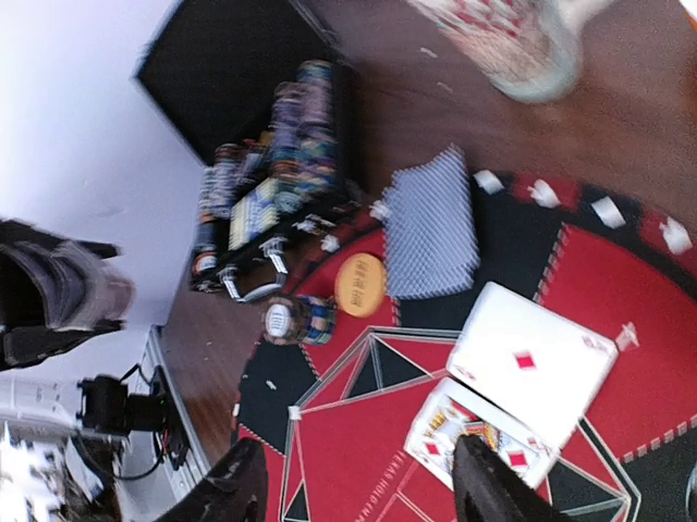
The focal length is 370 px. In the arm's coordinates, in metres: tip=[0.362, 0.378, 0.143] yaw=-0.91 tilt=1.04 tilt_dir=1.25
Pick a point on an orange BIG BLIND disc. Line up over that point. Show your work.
Orange BIG BLIND disc: pixel (359, 287)
Going straight down, the gripper lands at: (518, 419)
Gap right in the image: about -0.111 m
Gap up in the image: about 0.103 m
Image right, in the arm's axes = (cos(yaw), sin(yaw)) = (cos(-0.91), sin(-0.91)) = (0.614, -0.790)
Image up, in the arm's axes = (-sin(yaw), cos(yaw)) = (0.790, 0.614)
Move = gap right * image right + gap up * image up = -0.111 * (0.614, -0.790) + 0.103 * (0.790, 0.614) = (0.013, 0.151) m
Target = tip + move = (0.362, 0.378) + (0.013, 0.151) = (0.375, 0.529) m
Distance to move = sqrt(0.013^2 + 0.151^2) = 0.152 m
Lined up before moving (within 0.02 m)? 0.152 >= 0.02, so no
